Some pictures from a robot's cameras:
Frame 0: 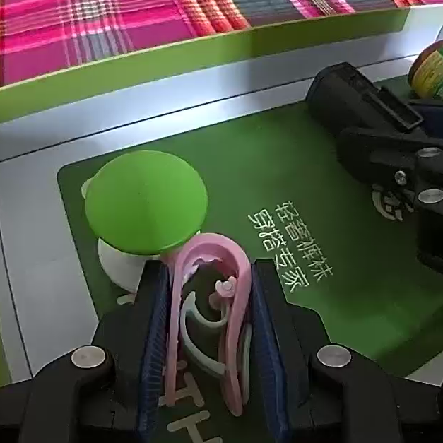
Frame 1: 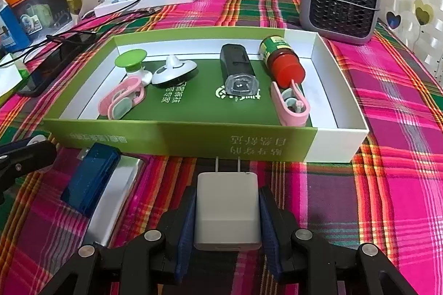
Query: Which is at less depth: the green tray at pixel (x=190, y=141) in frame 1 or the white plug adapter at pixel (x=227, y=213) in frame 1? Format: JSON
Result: {"value": "white plug adapter"}
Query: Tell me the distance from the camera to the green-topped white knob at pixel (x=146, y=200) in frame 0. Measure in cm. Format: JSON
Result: {"value_cm": 11.5}
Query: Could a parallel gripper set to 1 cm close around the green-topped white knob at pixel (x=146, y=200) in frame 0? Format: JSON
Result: {"value": false}
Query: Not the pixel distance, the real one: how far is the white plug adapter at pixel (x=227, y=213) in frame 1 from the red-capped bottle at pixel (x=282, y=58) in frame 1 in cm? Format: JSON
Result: {"value_cm": 14.0}
